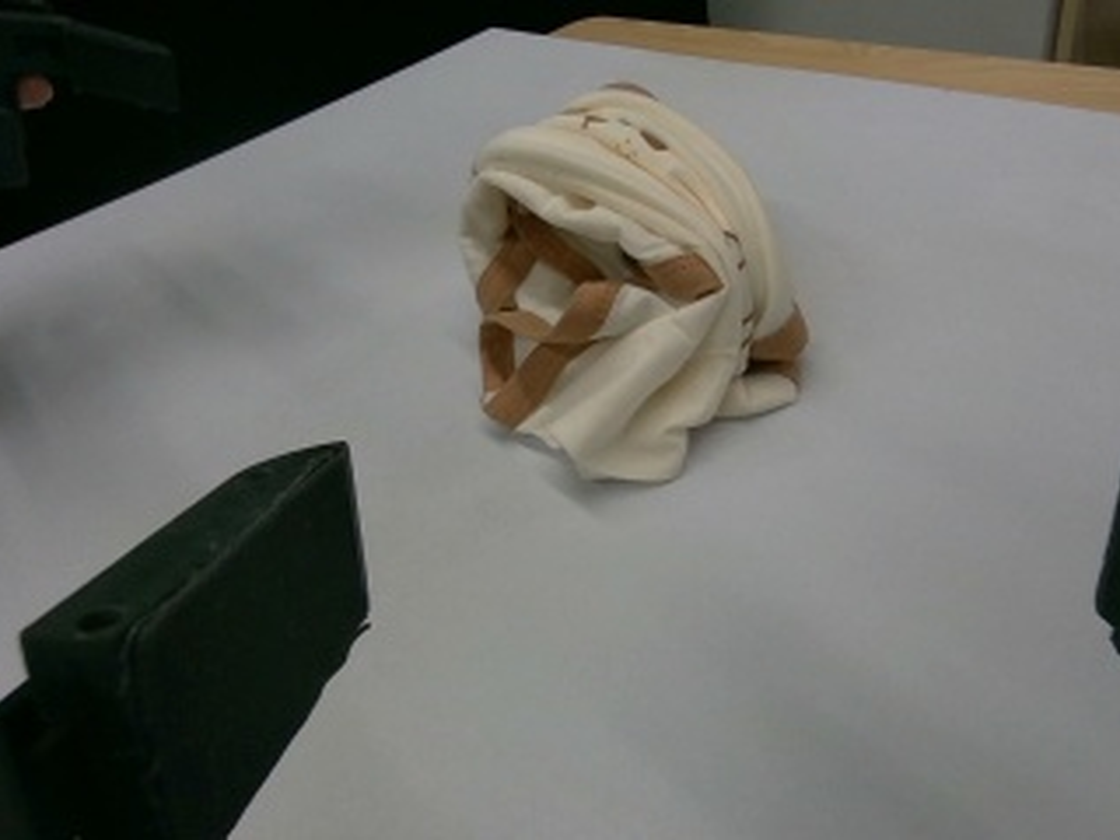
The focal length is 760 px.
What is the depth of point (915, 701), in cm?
15.8
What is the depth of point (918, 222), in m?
0.293
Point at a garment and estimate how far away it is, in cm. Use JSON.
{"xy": [621, 278], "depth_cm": 23.2}
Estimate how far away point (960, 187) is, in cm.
30.6
